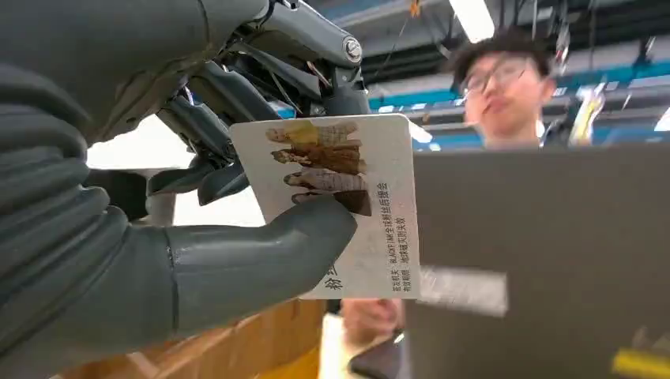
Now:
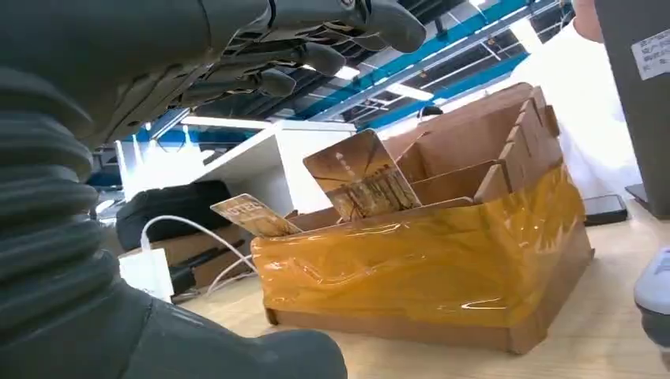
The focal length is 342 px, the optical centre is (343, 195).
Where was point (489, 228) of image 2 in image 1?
out of view
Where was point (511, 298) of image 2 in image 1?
out of view
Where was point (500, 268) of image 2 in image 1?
out of view
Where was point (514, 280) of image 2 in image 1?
out of view
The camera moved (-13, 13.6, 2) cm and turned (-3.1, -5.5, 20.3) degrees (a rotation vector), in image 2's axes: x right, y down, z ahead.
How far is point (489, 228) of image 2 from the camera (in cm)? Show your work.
In image 1: out of view, so can't triangulate
Depth ≈ 14.2 cm
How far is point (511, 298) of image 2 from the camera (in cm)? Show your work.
In image 1: out of view, so can't triangulate
Depth ≈ 14.5 cm
